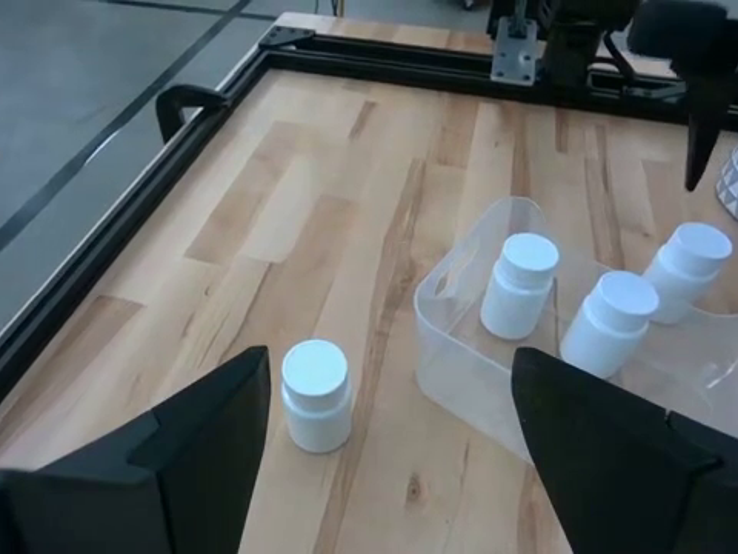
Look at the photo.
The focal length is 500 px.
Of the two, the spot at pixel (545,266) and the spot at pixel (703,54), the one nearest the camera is the spot at pixel (703,54).
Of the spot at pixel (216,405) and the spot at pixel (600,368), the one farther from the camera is the spot at pixel (600,368).
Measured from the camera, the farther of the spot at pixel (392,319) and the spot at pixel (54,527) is the spot at pixel (392,319).
